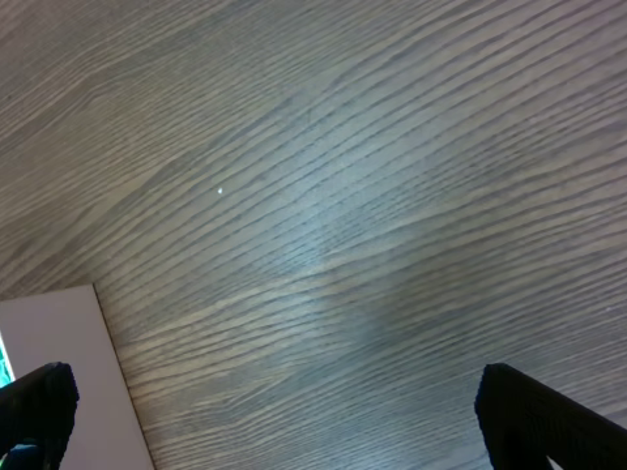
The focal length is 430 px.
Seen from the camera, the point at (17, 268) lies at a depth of 356 mm.
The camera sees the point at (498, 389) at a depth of 91 mm.
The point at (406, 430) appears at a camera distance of 312 mm.
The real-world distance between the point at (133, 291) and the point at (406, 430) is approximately 237 mm.
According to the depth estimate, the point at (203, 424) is 334 mm from the camera.
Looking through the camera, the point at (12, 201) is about 356 mm away.
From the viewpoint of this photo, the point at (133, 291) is 340 mm away.
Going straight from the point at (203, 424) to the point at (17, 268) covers 218 mm.
